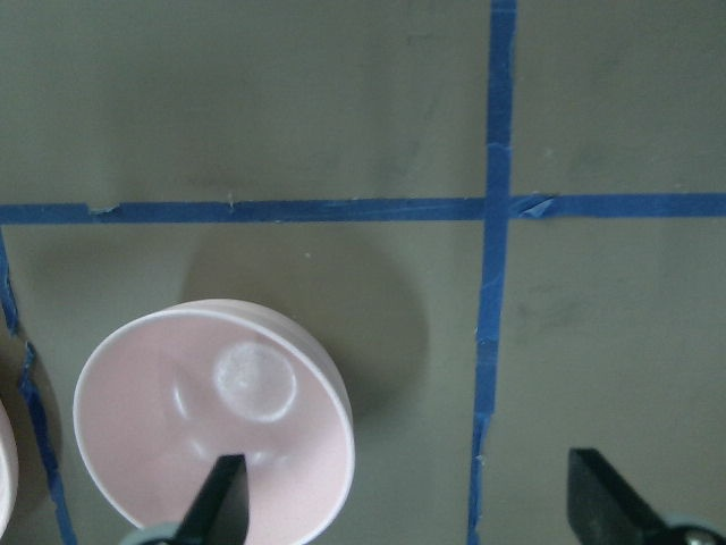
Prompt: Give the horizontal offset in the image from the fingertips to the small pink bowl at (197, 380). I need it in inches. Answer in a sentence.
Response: The lateral shift required before the jaws line up with the small pink bowl at (197, 380) is 3.8 in left.

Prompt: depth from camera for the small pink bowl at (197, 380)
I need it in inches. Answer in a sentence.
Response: The small pink bowl at (197, 380) lies at roughly 10.4 in from the camera.

